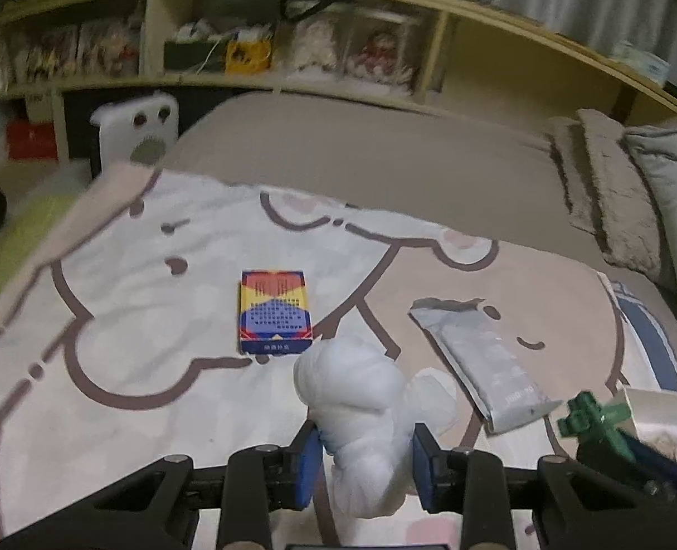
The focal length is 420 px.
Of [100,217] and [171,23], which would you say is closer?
[100,217]

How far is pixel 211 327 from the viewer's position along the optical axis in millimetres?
341

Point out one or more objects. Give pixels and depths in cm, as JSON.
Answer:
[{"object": "cartoon-print blanket", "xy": [89, 318], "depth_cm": 31.4}]

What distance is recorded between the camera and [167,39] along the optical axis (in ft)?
3.032

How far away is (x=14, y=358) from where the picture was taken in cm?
26.2

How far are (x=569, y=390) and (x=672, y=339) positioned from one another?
1.032 feet

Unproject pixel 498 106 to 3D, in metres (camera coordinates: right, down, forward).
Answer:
(0.464, -0.523, 1.115)

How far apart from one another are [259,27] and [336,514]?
1115 millimetres

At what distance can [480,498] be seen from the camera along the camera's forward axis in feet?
0.237

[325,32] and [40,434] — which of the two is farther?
[325,32]

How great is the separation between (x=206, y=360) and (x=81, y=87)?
1069mm

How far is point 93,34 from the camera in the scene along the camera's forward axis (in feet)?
3.055

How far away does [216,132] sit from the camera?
68.8 cm

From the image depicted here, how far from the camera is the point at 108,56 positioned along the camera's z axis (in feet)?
3.048

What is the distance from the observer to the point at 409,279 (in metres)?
0.434

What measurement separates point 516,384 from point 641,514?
29.2 cm

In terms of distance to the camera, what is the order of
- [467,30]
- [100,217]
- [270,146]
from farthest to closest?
[467,30]
[270,146]
[100,217]

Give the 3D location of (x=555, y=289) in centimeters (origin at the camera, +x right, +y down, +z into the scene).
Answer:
(26.3, 1.1, 45.8)
